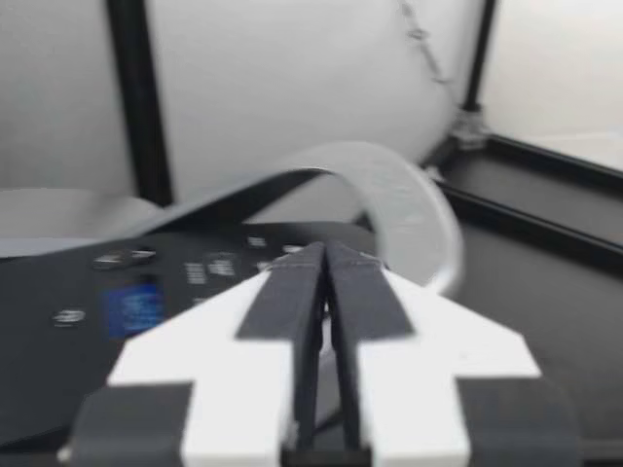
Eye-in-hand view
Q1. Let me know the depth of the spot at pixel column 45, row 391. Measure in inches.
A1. Roughly 6.9 in.

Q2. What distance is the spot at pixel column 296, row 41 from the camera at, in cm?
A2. 48.4 cm.

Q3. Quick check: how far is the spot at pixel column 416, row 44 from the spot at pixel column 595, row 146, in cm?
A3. Close to 27.8 cm.

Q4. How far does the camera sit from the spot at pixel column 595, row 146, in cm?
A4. About 75.3 cm.

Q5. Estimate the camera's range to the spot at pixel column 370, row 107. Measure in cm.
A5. I'd estimate 61.7 cm.

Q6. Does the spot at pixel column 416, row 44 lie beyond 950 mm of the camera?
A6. no

